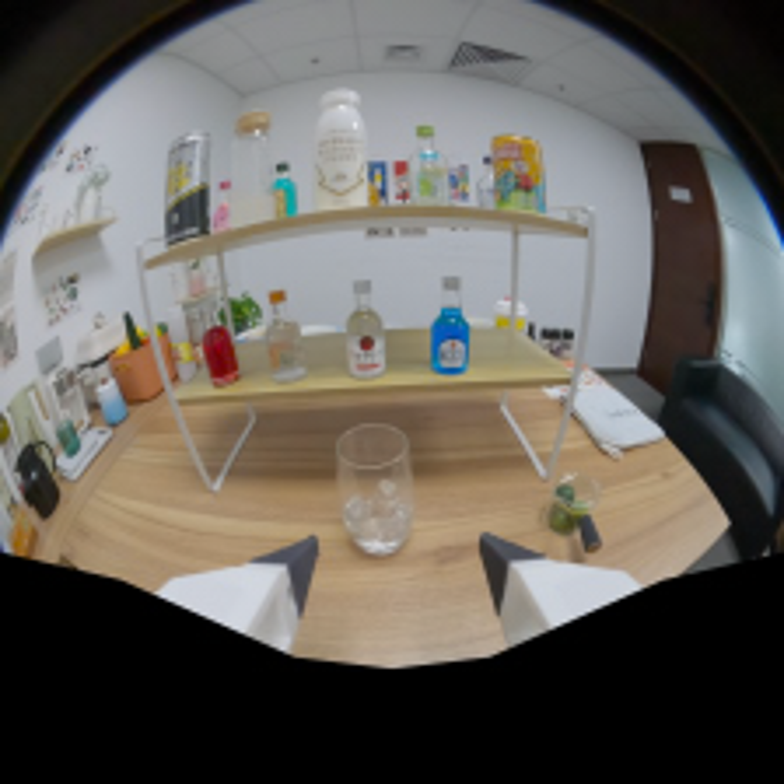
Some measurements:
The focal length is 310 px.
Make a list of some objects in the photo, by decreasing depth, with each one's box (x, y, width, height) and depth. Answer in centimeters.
- white bottle: [168, 304, 28, 78], 70.3 cm
- two-tier wooden shelf: [136, 206, 459, 284], 35.6 cm
- red liquor bottle: [203, 315, 39, 73], 29.9 cm
- clear drinking glass: [336, 424, 77, 132], 29.9 cm
- clear liquor bottle: [266, 290, 42, 92], 29.7 cm
- blue liquor bottle: [430, 276, 39, 98], 29.5 cm
- clear liquor bottle: [346, 280, 39, 98], 29.0 cm
- glass cup with limes: [542, 472, 60, 64], 28.9 cm
- white bottle: [228, 112, 45, 116], 22.5 cm
- clear liquor bottle: [410, 126, 38, 80], 22.5 cm
- white bottle: [315, 88, 53, 122], 19.9 cm
- white cloth: [158, 564, 140, 87], 6.6 cm
- white cloth: [500, 560, 140, 88], 6.5 cm

